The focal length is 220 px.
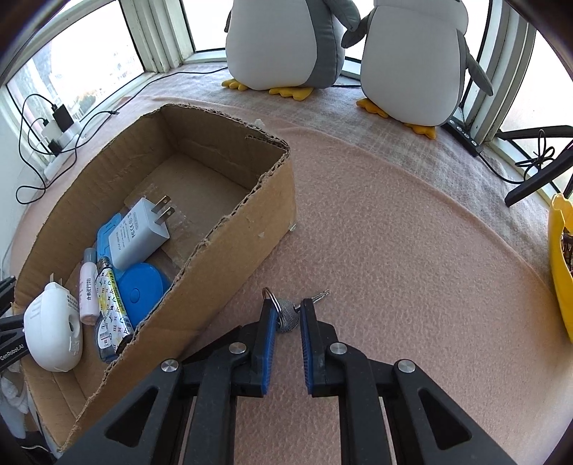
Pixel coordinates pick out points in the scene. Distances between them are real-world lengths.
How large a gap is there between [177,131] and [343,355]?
0.721 ft

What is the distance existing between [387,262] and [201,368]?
128 mm

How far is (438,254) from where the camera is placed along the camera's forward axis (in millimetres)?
140

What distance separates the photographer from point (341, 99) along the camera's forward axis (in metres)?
0.237

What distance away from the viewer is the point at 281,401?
10.9 centimetres

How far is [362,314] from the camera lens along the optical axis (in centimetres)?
12.7

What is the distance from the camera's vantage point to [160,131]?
0.169 metres

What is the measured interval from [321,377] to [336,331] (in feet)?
0.198

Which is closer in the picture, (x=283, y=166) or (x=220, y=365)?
(x=220, y=365)

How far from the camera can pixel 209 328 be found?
128mm

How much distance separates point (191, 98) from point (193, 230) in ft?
0.901

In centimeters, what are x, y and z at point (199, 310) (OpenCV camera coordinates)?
(-4.4, 3.0, 10.1)

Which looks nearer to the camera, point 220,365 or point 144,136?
point 220,365

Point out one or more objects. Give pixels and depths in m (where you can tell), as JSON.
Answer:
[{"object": "metal key", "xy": [287, 316], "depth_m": 0.128}, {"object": "yellow bowl", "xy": [561, 267]}, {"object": "cardboard box", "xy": [222, 258], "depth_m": 0.092}]

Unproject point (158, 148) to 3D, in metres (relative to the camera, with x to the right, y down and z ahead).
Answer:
(-0.130, -0.101, 0.178)

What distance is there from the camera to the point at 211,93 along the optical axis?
27.1 cm

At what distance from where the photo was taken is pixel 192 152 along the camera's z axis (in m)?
0.184

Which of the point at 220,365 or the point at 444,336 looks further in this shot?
the point at 444,336
